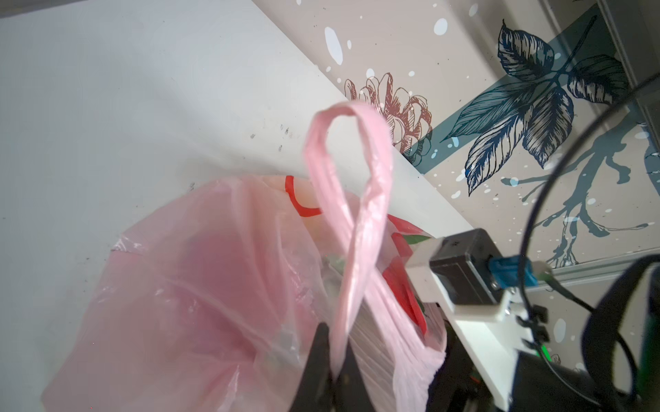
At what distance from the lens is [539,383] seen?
137mm

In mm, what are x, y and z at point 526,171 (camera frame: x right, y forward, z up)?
(487, 568, 69)

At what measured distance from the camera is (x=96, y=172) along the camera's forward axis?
0.621 feet

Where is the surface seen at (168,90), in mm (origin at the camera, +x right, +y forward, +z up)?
(-178, 258, 116)

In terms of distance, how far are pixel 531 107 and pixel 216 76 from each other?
0.590 meters

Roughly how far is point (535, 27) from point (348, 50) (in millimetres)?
320

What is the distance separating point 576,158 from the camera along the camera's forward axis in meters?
0.521

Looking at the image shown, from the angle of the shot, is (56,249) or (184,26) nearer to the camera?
(56,249)

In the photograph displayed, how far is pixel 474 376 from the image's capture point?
15.0cm

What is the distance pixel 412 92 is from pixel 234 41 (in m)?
0.359

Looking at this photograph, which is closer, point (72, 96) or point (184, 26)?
point (72, 96)

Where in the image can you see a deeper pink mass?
[220, 278]

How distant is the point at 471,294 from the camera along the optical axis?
0.130 m

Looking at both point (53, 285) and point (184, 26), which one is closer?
point (53, 285)

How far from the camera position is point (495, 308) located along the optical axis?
0.125 m

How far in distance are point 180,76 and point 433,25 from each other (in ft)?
1.392

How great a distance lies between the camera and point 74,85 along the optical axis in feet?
0.669

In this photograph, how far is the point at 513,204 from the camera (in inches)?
25.05
